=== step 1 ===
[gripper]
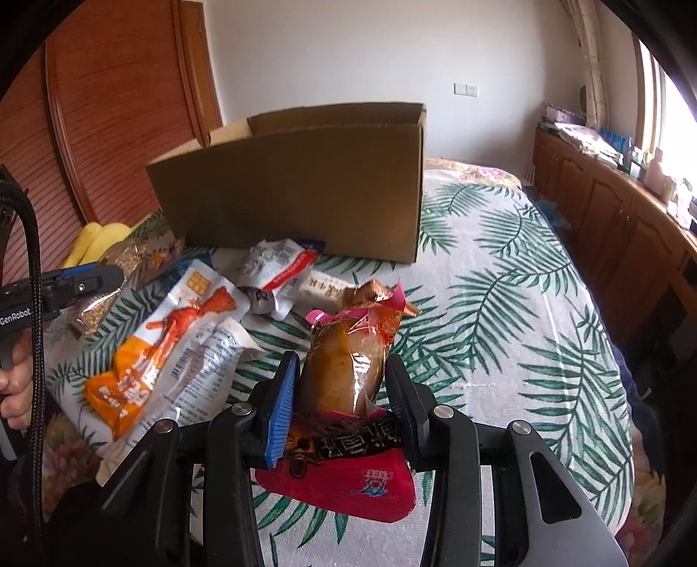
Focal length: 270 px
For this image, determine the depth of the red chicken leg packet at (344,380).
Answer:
Estimated at 0.098 m.
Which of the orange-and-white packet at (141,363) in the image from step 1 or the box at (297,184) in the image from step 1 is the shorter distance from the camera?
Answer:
It looks like the orange-and-white packet is nearer.
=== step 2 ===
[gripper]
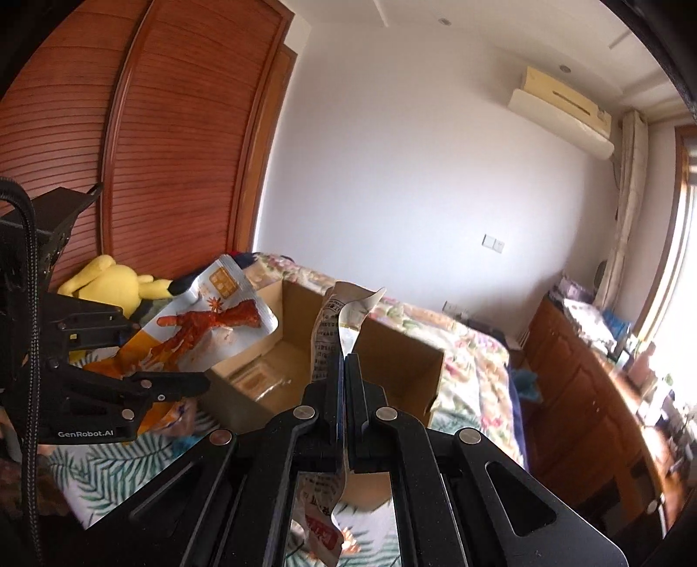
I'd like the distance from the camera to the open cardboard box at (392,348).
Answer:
Around 0.408 m.
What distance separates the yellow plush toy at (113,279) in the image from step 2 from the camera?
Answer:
0.549 m or so.
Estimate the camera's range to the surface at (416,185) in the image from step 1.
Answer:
Depth: 0.178 m.
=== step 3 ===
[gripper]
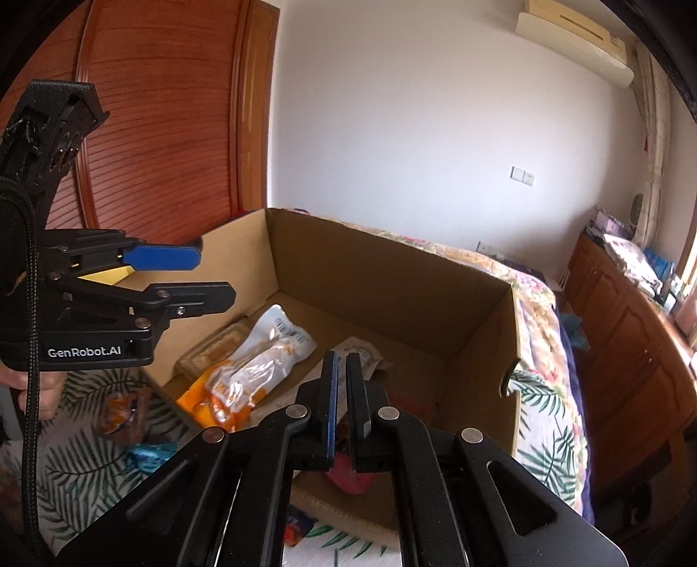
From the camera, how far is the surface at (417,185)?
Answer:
Estimated at 1.704 m.
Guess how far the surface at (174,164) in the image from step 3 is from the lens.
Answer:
Maybe 0.747 m.
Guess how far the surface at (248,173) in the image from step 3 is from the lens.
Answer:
Somewhere near 1.829 m.
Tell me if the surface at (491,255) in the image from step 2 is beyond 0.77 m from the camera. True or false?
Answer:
True
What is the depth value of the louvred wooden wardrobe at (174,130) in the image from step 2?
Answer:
Approximately 0.685 m.
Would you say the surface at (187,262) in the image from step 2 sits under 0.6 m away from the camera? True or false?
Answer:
False
